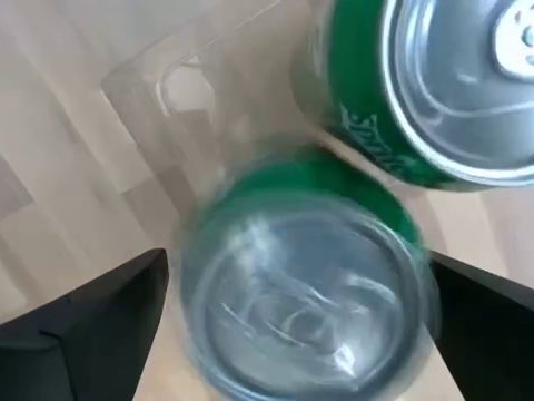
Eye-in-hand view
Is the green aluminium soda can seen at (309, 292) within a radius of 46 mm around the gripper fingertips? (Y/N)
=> Y.
